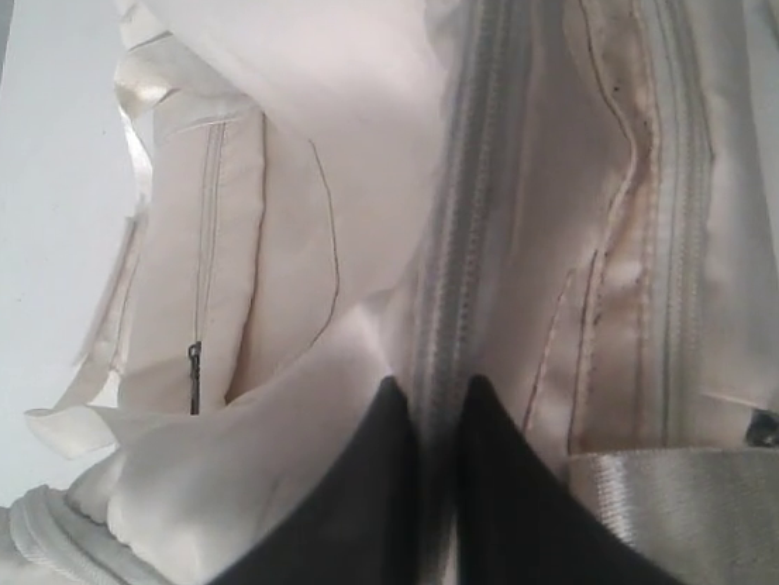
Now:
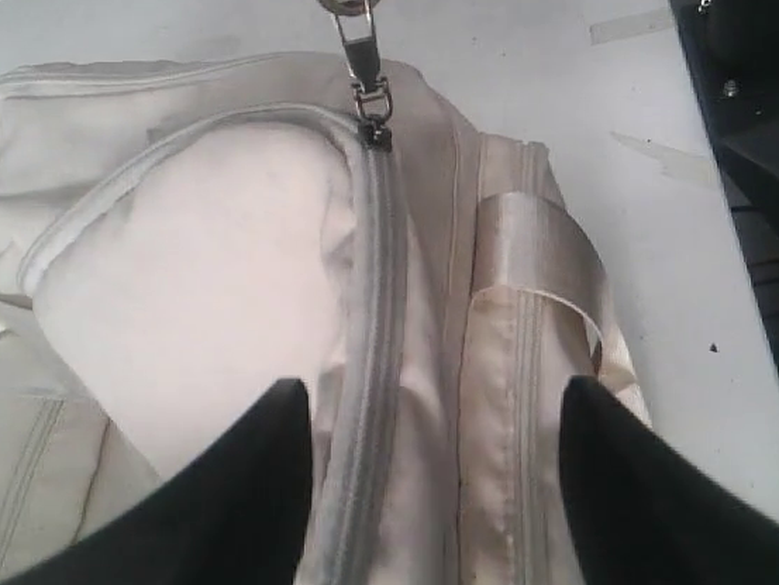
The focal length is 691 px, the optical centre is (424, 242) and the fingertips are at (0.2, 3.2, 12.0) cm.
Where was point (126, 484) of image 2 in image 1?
[293, 172]
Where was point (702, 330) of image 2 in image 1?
out of view
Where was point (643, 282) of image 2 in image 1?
out of view
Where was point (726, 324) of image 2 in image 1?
out of view
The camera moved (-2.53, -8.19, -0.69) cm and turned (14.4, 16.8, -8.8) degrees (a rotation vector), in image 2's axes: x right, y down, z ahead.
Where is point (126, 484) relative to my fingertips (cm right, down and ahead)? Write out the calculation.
In image 1: (293, 172)
Lens distortion: small
With the camera's turn undone = (293, 172) rotated by (-14.4, -16.8, 8.8) degrees = (63, 311)
Shift in y = 311 − 484 = -173 px
Pixels from centre = 311 − 242 = 69 px
Depth = (focal length × move down − pixels from centre × move ahead) / shift = (691 × (-8.19) − 69 × (-0.69)) / (-173) = (-5659.29 − (-47.61)) / (-173) = -5611.68 / (-173) = 32.4 cm
Right of the camera ≈ -13.8 cm
Down from the camera ≈ 11.2 cm
Offset = (right, down, depth) − fingertips = (-13.8, 11.2, 32.4) − (0.2, 3.2, 12.0) = (-14.0, 8.0, 20.4) cm
Between the fingers? no
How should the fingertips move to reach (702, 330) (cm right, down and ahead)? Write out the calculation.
In image 1: out of view, so can't triangulate
Depth ≈ 34.0 cm
Right of the camera ≈ 13.5 cm
Down from the camera ≈ 4.3 cm
Offset = (right, down, depth) − fingertips = (13.5, 4.3, 34.0) − (0.2, 3.2, 12.0) = (13.3, 1.1, 22.0) cm
Between the fingers? no
